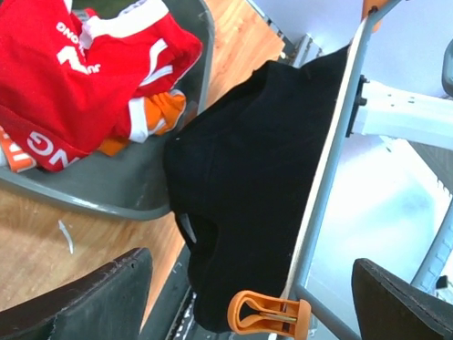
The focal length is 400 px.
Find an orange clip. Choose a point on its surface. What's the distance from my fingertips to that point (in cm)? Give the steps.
Where the fingertips would meet: at (249, 259), depth ≈ 14.9 cm
Orange clip: at (270, 315), depth ≈ 18.3 cm
Ahead = object depth - fingertip depth = 18.3 - 14.9 = 3.4 cm
Right of the fingertips ≈ 0.9 cm
Down from the fingertips ≈ 3.1 cm
Total distance = √(ahead² + right² + down²) = √(3.4² + 0.9² + 3.1²) = 4.7 cm
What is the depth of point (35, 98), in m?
0.314
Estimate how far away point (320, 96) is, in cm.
34.5
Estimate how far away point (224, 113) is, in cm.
40.0
